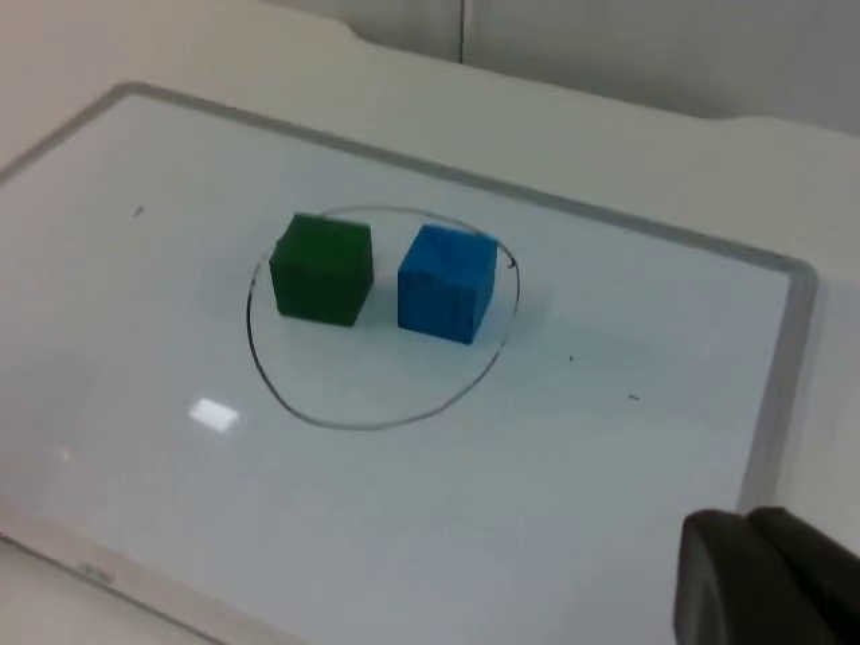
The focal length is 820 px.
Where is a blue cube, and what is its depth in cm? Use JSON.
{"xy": [446, 276], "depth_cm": 48.2}
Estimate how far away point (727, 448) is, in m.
0.463
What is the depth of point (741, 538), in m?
0.106
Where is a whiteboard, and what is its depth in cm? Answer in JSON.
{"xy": [515, 516], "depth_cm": 43.1}
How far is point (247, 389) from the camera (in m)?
0.491
